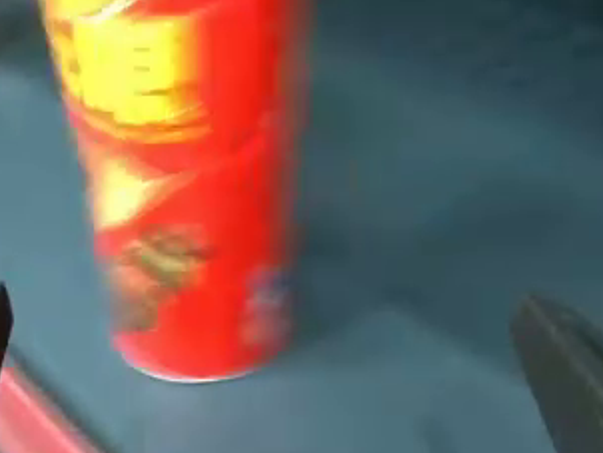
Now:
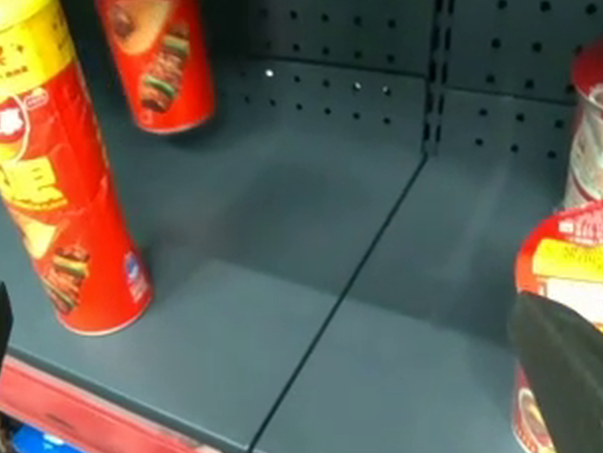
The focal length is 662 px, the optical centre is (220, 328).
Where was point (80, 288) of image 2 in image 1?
[166, 302]
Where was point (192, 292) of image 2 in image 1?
[344, 350]
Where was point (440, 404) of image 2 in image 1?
out of view
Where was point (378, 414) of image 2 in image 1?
out of view
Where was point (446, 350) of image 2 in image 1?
out of view
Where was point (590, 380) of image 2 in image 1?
on the gripper
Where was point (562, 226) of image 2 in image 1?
out of view
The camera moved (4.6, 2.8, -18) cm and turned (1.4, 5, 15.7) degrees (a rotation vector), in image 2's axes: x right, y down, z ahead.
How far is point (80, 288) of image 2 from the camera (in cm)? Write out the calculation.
In image 1: (166, 302)
Lens distortion: small
Corrected for the turn = (166, 302) rotated by (-1.4, -5, -15.7) degrees = (105, 341)
Disparity in y = 341 - 288 = 53 px
Pixels from centre = 341 - 328 = 13 px
Depth = (focal length * move down - pixels from centre * move ahead) / disparity = (662 * 2.8 - 13 * (-18)) / 53 = (1853.6 - (-234)) / 53 = 2087.6 / 53 = 39.4 cm
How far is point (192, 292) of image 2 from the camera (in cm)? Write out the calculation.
In image 1: (344, 350)
Lens distortion: small
Corrected for the turn = (344, 350) rotated by (-1.4, -5, -15.7) degrees = (289, 339)
Disparity in x = 289 - 192 = 97 px
Pixels from centre = 289 - 220 = 69 px
Depth = (focal length * move right - pixels from centre * move ahead) / disparity = (662 * 4.6 - 69 * (-18)) / 97 = (3045.2 - (-1242)) / 97 = 4287.2 / 97 = 44.2 cm
